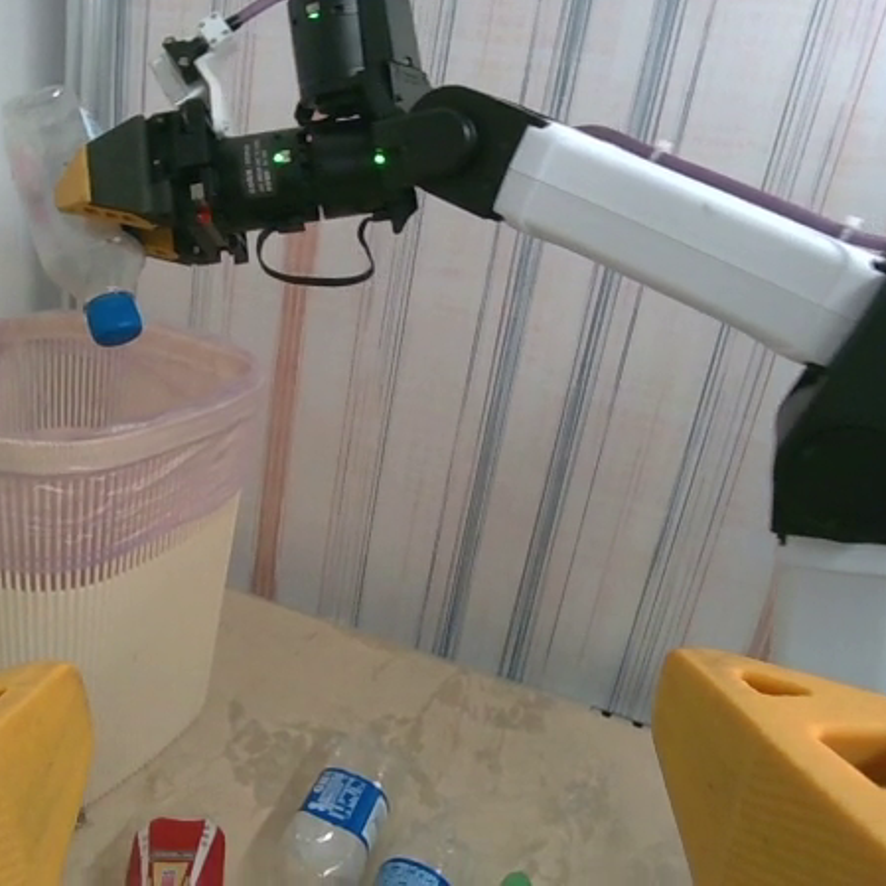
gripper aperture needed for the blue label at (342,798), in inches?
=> 2 inches.
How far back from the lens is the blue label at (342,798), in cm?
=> 52 centimetres.
